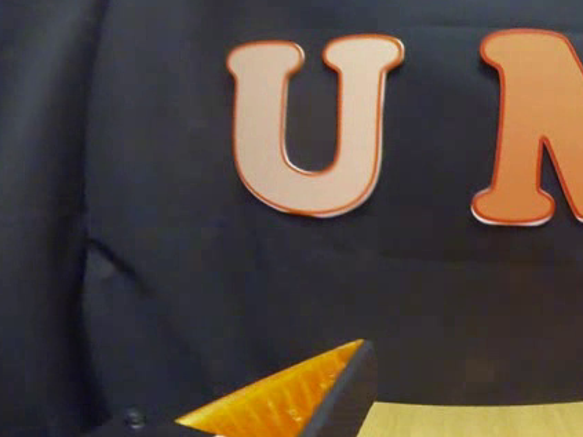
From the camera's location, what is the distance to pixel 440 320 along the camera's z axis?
2.329 feet

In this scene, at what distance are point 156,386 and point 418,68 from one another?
2.838 feet

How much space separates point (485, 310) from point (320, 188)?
367 millimetres

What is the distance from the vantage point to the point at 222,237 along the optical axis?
2.821 ft

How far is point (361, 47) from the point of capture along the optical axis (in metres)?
0.694

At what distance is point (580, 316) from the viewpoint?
606 millimetres

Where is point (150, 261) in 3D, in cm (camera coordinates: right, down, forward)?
(-28.7, 9.9, 85.0)

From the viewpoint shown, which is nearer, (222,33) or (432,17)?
(432,17)

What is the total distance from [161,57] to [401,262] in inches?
25.66

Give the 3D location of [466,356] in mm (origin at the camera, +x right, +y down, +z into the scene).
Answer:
(283, 285, 704)

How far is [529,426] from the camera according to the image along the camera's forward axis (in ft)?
1.983

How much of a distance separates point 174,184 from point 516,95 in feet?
2.142

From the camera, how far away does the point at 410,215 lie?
2.302 ft

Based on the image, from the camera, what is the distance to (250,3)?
78.6cm

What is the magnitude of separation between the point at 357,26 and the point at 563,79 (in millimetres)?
368

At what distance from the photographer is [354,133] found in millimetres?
720

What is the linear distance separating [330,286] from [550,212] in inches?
15.95

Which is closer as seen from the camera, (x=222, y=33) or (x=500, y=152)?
(x=500, y=152)

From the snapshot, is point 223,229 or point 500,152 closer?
point 500,152

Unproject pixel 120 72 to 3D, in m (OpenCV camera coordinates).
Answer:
(-0.383, -0.305, 0.831)

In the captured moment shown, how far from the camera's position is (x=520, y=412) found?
65.9 centimetres
